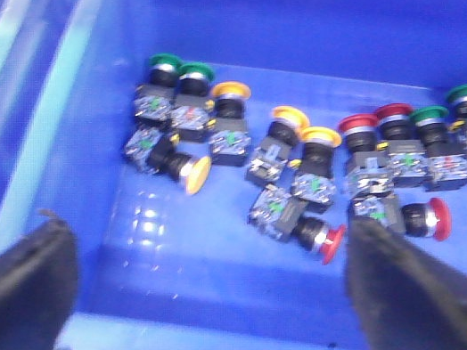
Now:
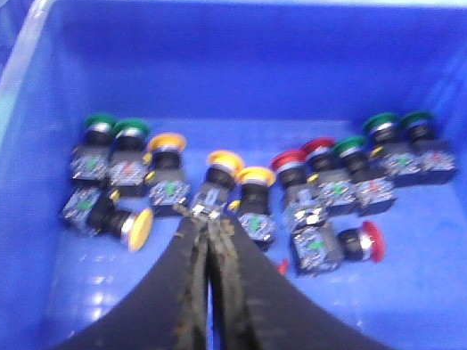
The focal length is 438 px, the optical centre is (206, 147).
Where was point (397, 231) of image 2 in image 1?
[466, 211]
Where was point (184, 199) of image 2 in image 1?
[243, 150]
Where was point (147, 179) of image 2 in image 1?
[208, 125]
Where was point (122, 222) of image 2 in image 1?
[181, 165]
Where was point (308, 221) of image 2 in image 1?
[372, 190]
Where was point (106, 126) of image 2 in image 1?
[171, 66]
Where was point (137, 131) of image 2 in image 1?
[202, 75]
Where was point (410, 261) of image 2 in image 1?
out of view
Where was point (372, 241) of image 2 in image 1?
[438, 220]
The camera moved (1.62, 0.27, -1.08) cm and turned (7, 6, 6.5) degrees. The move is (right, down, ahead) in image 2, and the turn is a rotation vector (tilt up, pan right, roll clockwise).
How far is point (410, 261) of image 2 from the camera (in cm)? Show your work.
Match in image 1: out of view, so can't triangulate
Depth ≈ 41.4 cm
